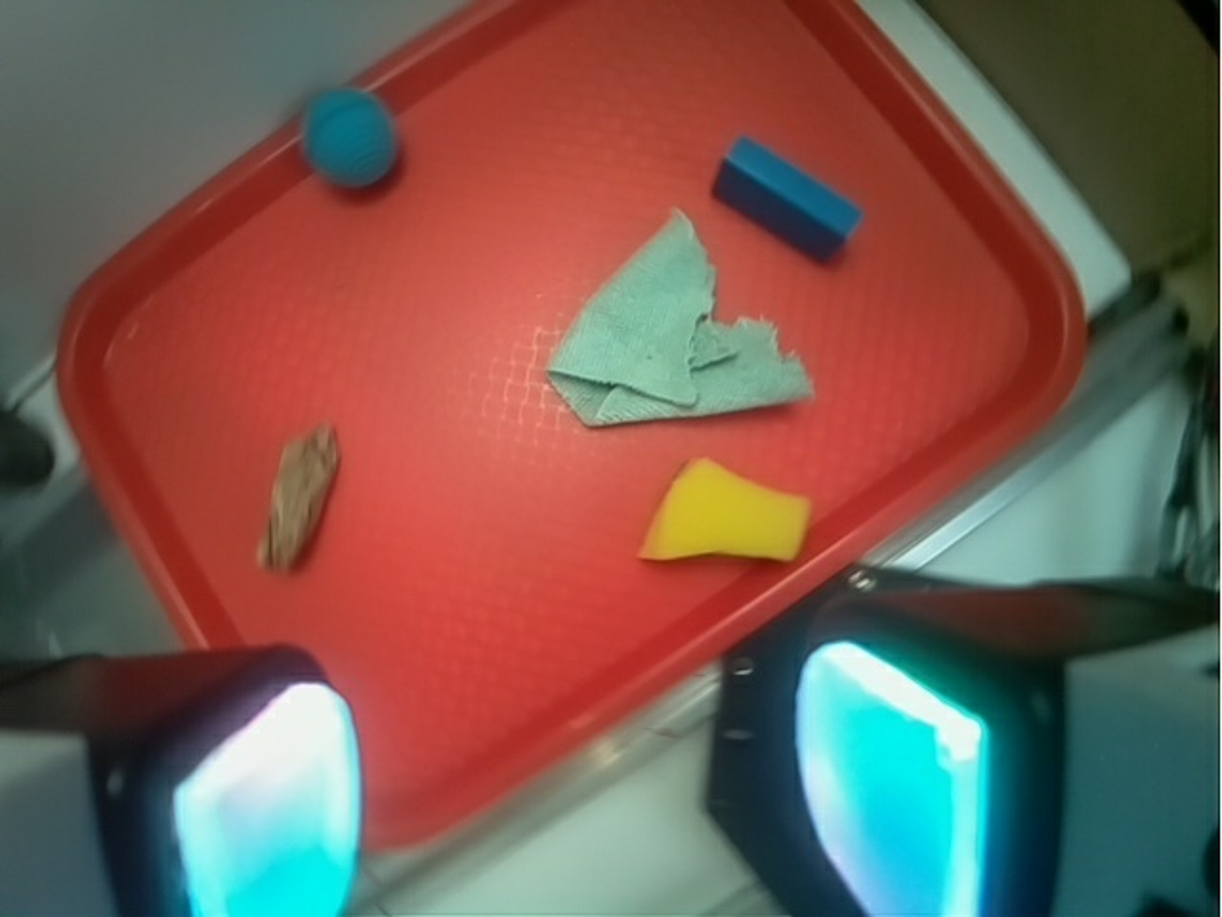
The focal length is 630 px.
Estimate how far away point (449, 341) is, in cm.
27.5
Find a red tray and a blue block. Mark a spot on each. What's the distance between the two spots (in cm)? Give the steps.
Red tray: pixel (472, 597), depth ~ 26.9 cm
Blue block: pixel (757, 182), depth ~ 25.2 cm
Offset in the image plane ~ 20.8 cm
Depth offset = 26.9 - 25.2 = 1.7 cm
Total distance = sqrt(offset in the image plane**2 + depth offset**2) = sqrt(20.8**2 + 1.7**2) = 20.9 cm
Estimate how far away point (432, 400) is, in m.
0.27
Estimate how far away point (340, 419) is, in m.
0.28
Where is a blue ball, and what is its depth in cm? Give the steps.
Location: (350, 125)
Edges: (350, 88), (350, 186)
Size in the image = 186 - 88 = 98 px
Physical size ~ 4.0 cm
Distance = focal length * physical size / size in the image = 630 * 4.0 / 98 = 25.7 cm
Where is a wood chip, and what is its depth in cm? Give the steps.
Location: (312, 457)
Edges: (273, 570), (321, 427)
Size in the image = sqrt((321 - 273)**2 + (570 - 427)**2) = 151 px
Physical size ~ 6.3 cm
Distance = focal length * physical size / size in the image = 630 * 6.3 / 151 = 26.3 cm
